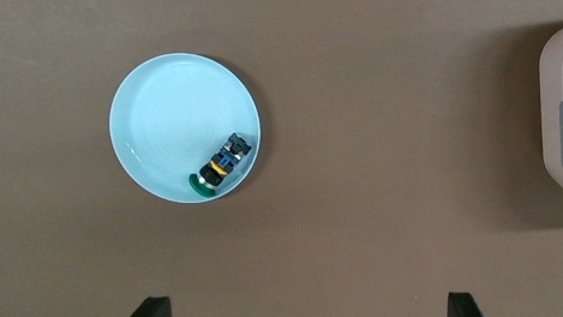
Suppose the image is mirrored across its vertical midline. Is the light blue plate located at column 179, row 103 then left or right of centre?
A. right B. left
A
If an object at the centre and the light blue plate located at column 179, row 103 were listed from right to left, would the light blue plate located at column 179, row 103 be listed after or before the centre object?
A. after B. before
A
